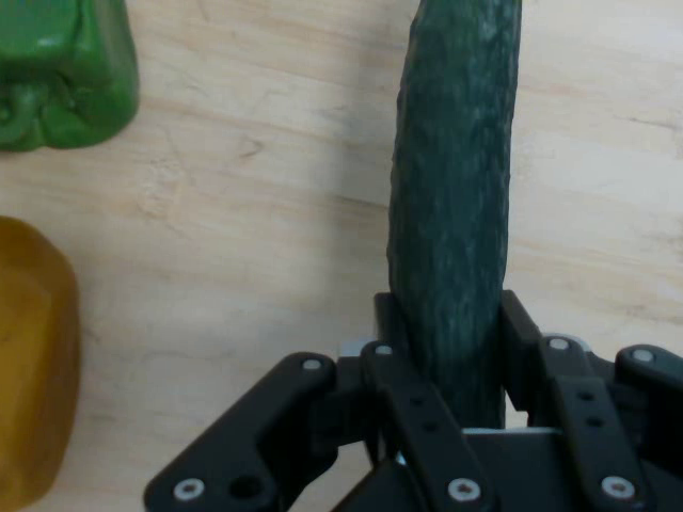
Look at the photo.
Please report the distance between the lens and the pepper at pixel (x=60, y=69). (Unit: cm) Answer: 19.9
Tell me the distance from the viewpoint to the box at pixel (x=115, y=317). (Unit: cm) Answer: no box in view
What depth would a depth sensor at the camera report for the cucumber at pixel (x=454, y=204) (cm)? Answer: 17.2
